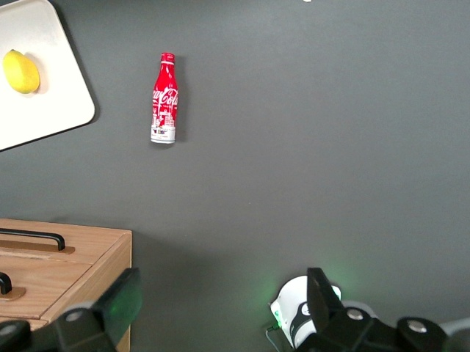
> how wide the bottle is?
(a) 3 cm
(b) 5 cm
b
> Estimate the actual length of the bottle.
(a) 11 cm
(b) 19 cm
b
> What distance separates the tray from the camera?
(a) 16 cm
(b) 32 cm
(c) 63 cm
c
> Based on this photo, what's the distance between the bottle at (165, 89) and the tray at (61, 106)?
(a) 25 cm
(b) 41 cm
a
